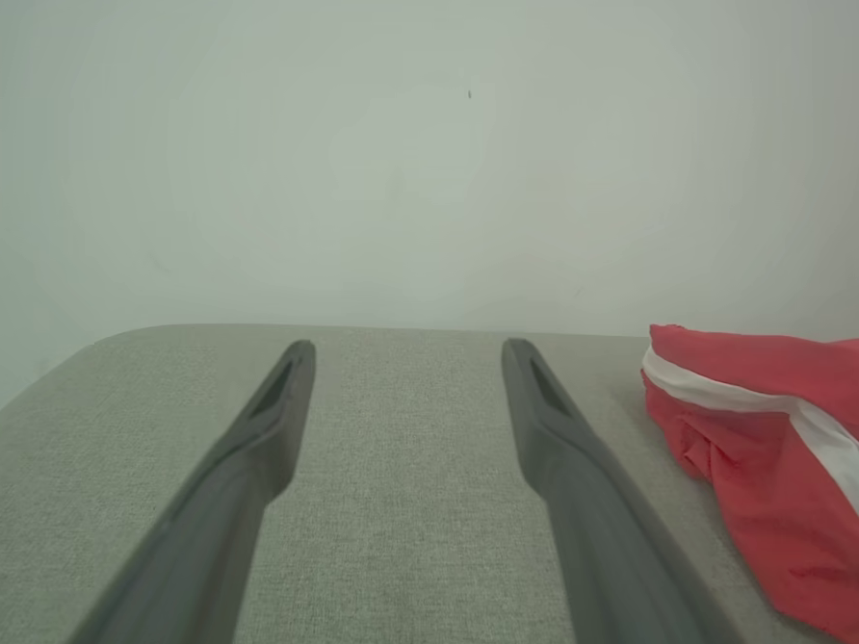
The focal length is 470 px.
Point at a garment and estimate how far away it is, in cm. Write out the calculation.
Pixel: (826, 466)
Edge pixels: (808, 624), (827, 342)
Apparent size = sqrt((827 - 808)**2 + (624 - 342)**2) = 283 px
Actual size ~ 14.1 cm
Depth = focal length * actual size / apparent size = 470 * 14.1 / 283 = 23.4 cm
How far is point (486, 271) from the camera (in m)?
0.651
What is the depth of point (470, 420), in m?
0.345
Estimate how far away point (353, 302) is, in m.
0.662
